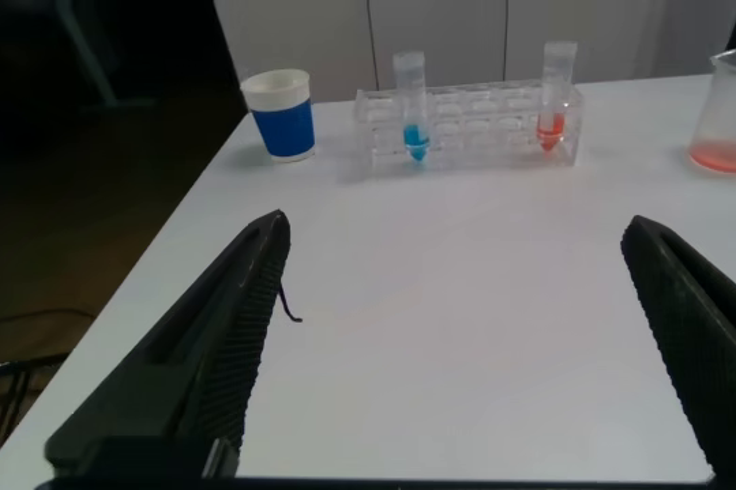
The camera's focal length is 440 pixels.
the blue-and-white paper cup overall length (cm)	10.8
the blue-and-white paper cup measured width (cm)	6.3
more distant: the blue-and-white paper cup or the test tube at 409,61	blue-and-white paper cup
